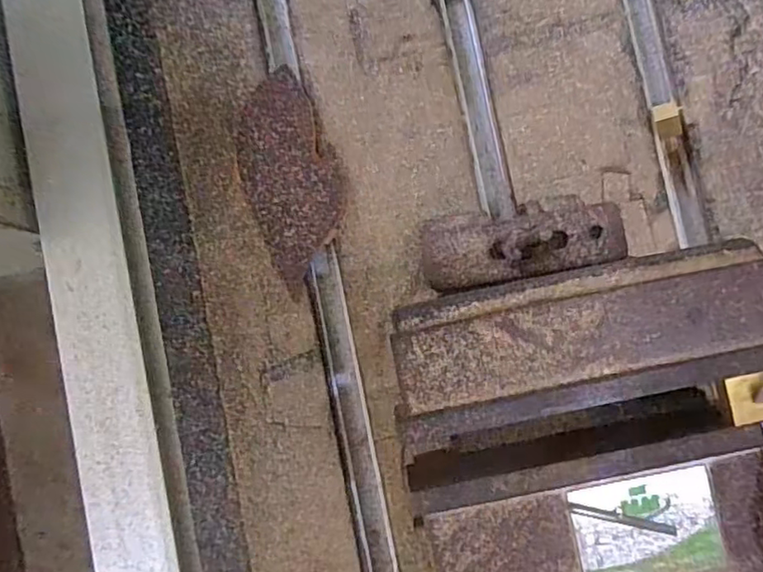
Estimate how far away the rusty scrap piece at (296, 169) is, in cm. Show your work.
Edges: (279, 67), (296, 297)
Actual size ≈ 12.3 cm
Size in pixels = sqrt((296 - 279)^2 + (297 - 67)^2) = 231 px
Focal length ≈ 610 px
Distance from the camera = focal length * actual size / size in pixels = 610 * 12.3 / 231 = 32.5 cm
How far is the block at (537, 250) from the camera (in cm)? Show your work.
Edges: (420, 259), (623, 224)
Actual size ≈ 10.5 cm
Size in pixels = sqrt((623 - 420)^2 + (259 - 224)^2) = 206 px
Distance from the camera = focal length * actual size / size in pixels = 610 * 10.5 / 206 = 31.1 cm
